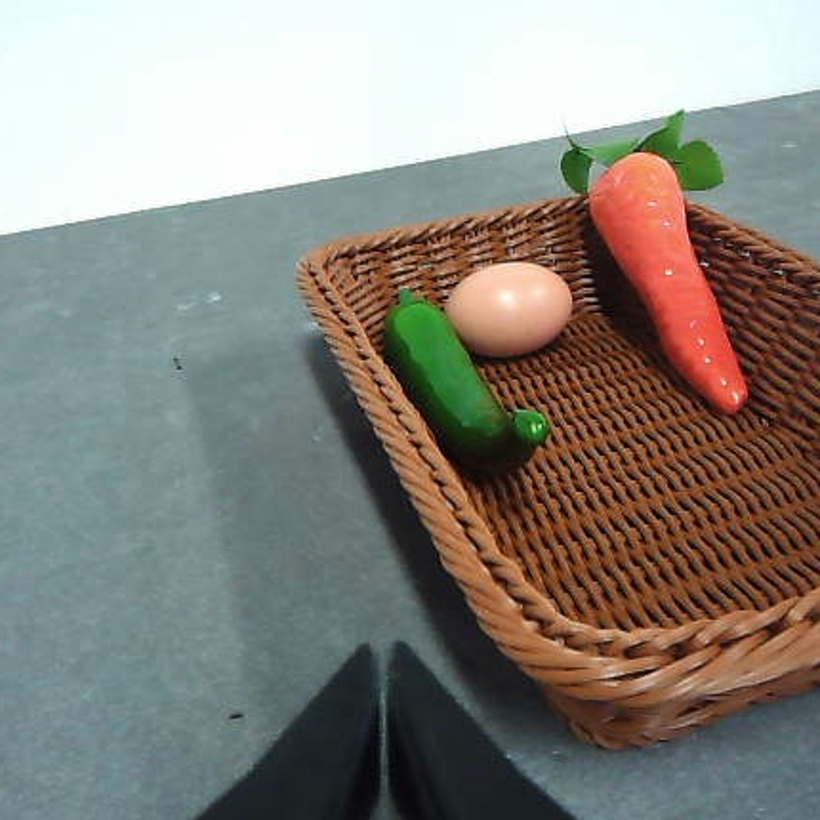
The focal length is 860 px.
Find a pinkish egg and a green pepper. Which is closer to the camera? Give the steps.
Pinkish egg: pixel (508, 309), depth ≈ 39.0 cm
Green pepper: pixel (456, 380), depth ≈ 35.0 cm
Comparison: 35.0 < 39.0
Closer: green pepper
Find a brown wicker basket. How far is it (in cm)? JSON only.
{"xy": [714, 574], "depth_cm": 28.4}
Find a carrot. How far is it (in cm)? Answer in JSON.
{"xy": [674, 266], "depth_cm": 37.8}
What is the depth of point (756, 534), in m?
0.30
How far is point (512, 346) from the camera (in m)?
0.40
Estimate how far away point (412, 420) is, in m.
0.28
